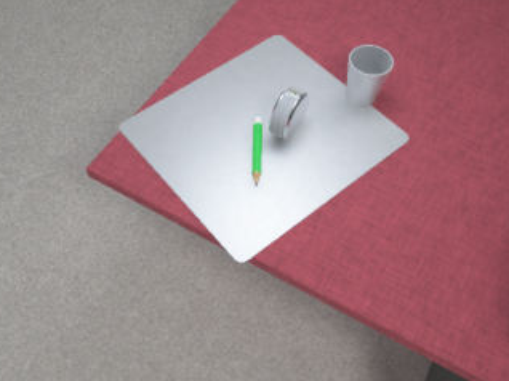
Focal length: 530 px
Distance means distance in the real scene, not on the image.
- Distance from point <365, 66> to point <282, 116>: 208 millimeters
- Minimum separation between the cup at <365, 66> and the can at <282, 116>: 83 millimeters
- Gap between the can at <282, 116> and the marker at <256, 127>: 15 millimeters
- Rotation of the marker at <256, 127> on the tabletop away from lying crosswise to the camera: 89 degrees
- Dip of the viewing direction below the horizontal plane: 57 degrees
